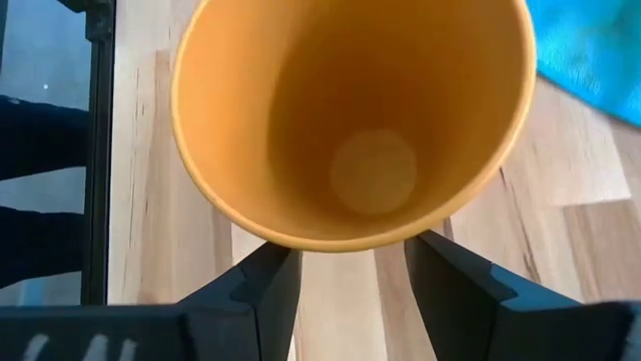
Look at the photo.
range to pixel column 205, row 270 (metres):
0.199
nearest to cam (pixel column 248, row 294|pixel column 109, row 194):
pixel column 248, row 294
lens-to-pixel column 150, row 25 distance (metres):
0.249
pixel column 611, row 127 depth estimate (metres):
0.164
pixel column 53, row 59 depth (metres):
1.501
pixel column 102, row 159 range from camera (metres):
0.234
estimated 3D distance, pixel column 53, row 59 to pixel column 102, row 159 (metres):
1.774
